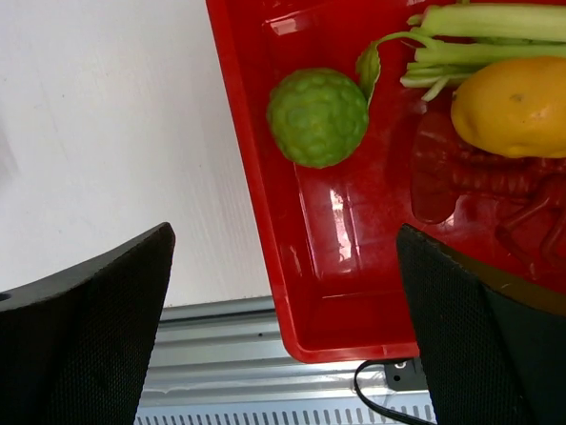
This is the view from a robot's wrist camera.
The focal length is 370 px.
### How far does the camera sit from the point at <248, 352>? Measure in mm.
That's 386 millimeters.

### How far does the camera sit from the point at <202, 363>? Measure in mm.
That's 399 millimeters.

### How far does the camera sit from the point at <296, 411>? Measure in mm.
That's 386 millimeters.

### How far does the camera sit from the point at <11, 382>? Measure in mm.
That's 66 millimeters.

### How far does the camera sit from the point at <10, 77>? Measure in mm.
That's 384 millimeters.

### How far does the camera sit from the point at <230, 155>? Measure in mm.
That's 353 millimeters.

